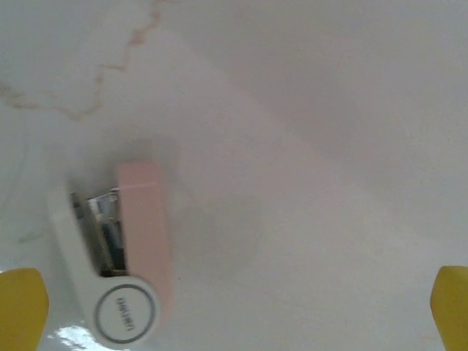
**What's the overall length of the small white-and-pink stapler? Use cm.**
5.4 cm.

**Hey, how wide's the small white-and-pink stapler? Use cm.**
3.5 cm.

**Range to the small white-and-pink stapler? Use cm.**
14.5 cm.

